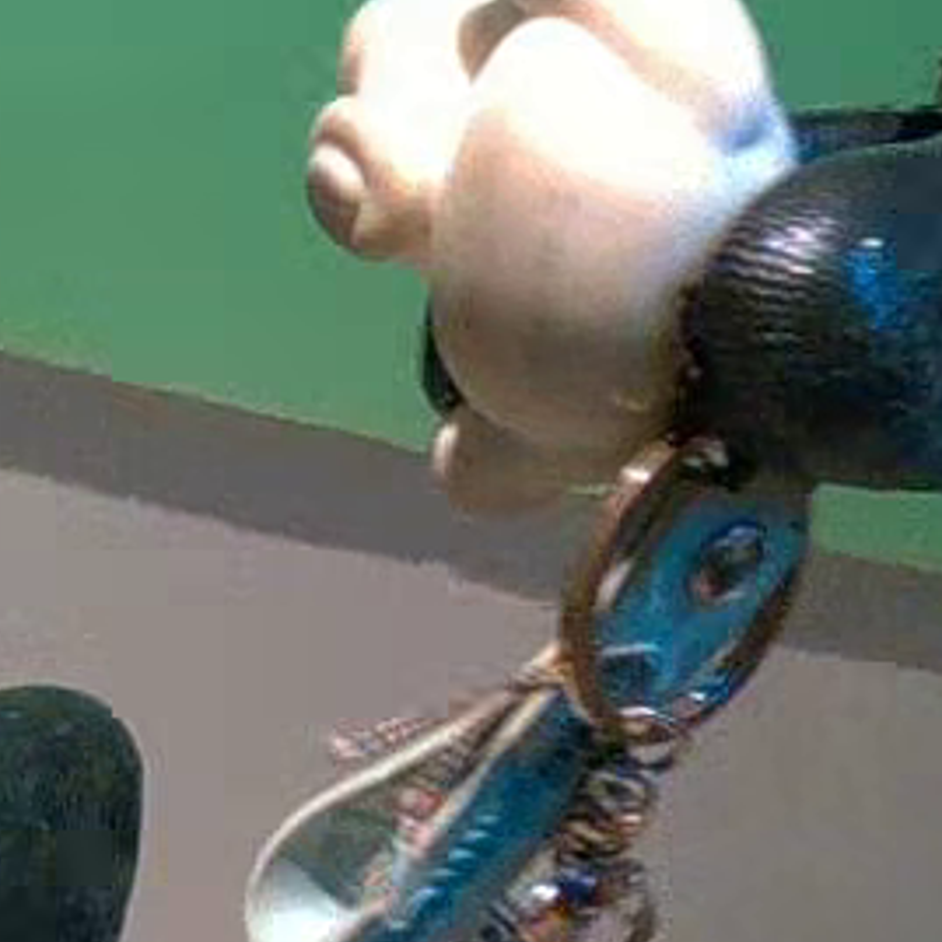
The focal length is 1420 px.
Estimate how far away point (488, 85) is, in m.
0.10
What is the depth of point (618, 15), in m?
0.10
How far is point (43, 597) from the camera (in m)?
0.58
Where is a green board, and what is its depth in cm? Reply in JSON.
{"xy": [92, 12], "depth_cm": 40.3}
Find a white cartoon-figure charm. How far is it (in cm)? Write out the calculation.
Location: (544, 138)
Opposite edges: (339, 240), (761, 43)
Size in the image = √((761 − 339)² + (240 − 43)²) = 466 px
Physical size ≈ 3.5 cm
Depth = focal length × physical size / size in the image = 1420 × 3.5 / 466 = 10.7 cm
